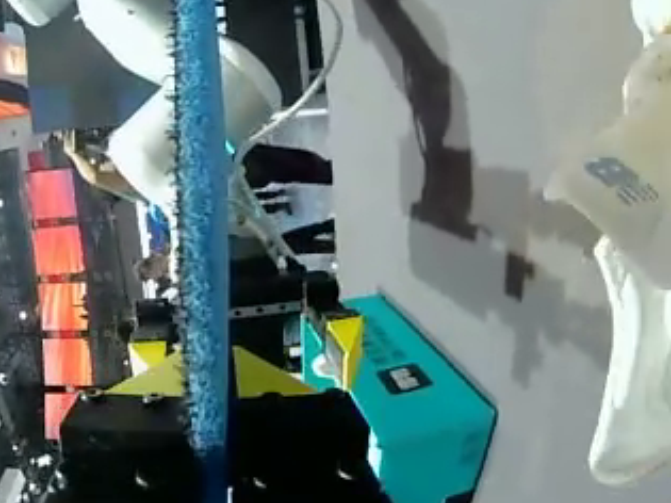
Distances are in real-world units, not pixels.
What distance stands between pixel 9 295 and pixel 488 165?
775.4 cm

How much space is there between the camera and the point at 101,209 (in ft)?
20.116

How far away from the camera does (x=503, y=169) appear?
1.360 ft

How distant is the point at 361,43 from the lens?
27.19 inches

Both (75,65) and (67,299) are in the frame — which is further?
(67,299)

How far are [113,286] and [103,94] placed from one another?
211.59 inches

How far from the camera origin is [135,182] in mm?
398

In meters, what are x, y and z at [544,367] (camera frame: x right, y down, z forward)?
(0.200, 0.113, 0.383)

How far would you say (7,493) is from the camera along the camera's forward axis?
4.854 meters

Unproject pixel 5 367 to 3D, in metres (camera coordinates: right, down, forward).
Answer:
(-5.174, 2.148, 5.756)

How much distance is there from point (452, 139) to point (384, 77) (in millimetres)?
198

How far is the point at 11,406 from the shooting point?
227.22 inches

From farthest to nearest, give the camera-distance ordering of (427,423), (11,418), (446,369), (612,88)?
(11,418) → (446,369) → (427,423) → (612,88)

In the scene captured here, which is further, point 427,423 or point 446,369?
point 446,369

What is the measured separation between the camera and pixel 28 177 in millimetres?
5627

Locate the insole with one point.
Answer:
[190,209]

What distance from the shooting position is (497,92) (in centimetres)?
39.7

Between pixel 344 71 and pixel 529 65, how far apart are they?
0.512 meters
